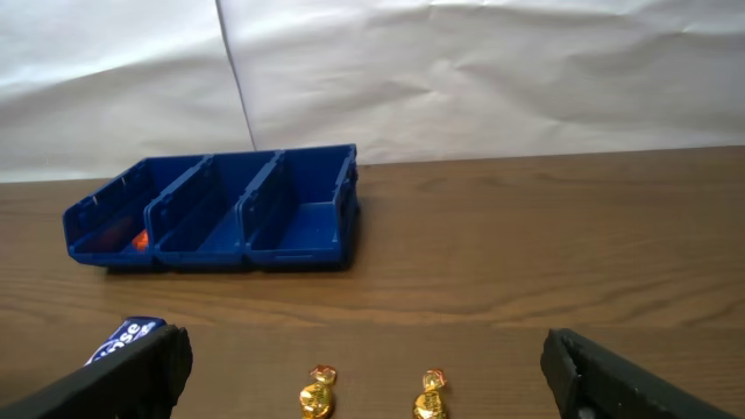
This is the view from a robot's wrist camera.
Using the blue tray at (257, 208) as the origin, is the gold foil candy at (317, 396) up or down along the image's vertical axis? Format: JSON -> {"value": "down"}
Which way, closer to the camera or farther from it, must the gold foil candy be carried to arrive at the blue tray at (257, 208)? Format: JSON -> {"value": "farther"}
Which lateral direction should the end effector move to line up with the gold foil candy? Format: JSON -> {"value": "left"}
